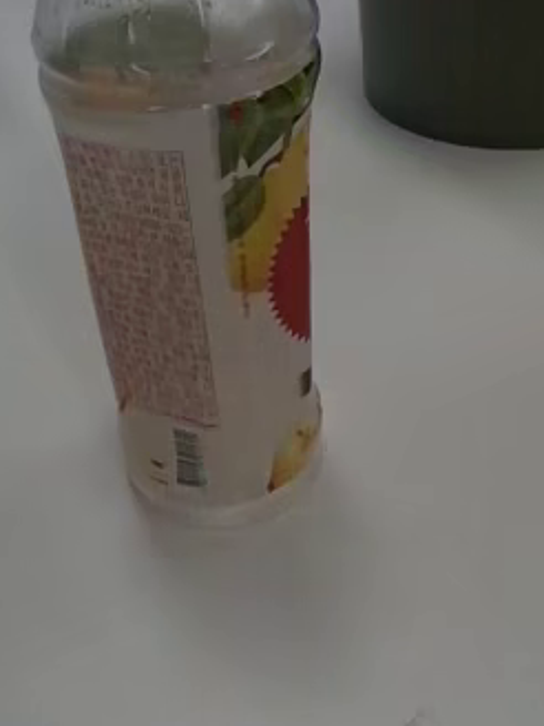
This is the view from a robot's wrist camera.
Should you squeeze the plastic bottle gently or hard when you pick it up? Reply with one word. Gently
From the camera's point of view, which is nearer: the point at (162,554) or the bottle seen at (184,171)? The bottle seen at (184,171).
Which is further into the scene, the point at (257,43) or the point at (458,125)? The point at (458,125).
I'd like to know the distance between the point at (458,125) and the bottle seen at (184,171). 300 millimeters.
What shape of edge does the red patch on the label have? The red patch has a jagged, zigzag edge.
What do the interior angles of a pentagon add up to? The interior angles of a pentagon add up to 540 degrees.
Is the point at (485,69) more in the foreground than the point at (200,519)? Nope.
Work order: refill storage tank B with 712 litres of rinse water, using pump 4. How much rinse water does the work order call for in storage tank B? 712 litres
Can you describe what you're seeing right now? A clear plastic bottle with a fruit-themed label stands on a pale surface, with part of a dark, rounded object behind it.
